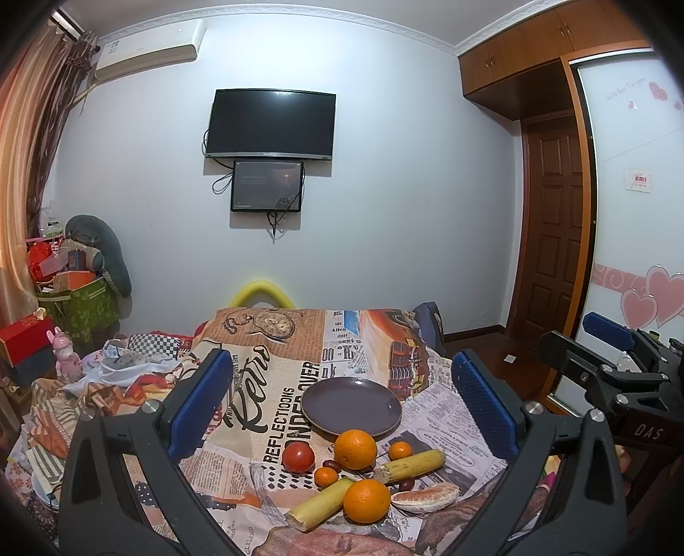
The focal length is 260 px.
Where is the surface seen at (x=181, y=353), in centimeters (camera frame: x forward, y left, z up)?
(80.5, 59.2, -28.8)

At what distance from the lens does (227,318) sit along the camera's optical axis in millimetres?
728

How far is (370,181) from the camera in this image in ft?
5.111

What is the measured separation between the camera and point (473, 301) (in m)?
2.010

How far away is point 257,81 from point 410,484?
6.113 ft

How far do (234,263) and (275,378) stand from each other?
3.449 feet

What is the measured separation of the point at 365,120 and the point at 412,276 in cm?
109.4

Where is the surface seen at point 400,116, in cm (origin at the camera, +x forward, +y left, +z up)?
(151.1, -38.5, 106.4)

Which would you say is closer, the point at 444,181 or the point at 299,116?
the point at 299,116

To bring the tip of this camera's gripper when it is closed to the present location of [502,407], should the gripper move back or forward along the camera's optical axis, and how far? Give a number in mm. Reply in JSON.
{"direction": "back", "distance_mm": 60}

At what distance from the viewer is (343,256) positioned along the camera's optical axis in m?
1.613

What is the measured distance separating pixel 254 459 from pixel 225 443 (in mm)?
54

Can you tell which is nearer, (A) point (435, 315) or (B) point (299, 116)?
(B) point (299, 116)

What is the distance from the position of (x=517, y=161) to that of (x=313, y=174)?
1.848 m

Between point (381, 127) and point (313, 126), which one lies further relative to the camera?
point (381, 127)

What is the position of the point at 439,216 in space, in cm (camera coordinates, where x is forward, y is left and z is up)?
(174.1, -67.9, 41.7)

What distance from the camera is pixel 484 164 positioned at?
1.771 m

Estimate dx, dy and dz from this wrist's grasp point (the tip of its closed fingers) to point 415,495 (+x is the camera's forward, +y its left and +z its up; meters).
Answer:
(0.119, -0.098, -0.261)

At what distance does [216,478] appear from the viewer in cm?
25.3

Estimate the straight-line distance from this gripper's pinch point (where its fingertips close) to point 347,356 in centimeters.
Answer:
57.1

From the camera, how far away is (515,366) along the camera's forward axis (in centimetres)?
157.3

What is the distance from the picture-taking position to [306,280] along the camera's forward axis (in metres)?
1.581

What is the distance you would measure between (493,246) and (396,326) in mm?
1630

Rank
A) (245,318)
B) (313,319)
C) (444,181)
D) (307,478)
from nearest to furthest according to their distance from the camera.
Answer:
(307,478)
(245,318)
(313,319)
(444,181)

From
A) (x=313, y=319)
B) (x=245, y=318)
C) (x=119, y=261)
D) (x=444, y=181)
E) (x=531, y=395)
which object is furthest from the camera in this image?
(x=444, y=181)

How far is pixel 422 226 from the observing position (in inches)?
67.71

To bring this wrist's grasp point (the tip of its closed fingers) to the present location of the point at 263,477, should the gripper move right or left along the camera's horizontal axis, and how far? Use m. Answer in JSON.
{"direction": "left", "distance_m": 0.115}
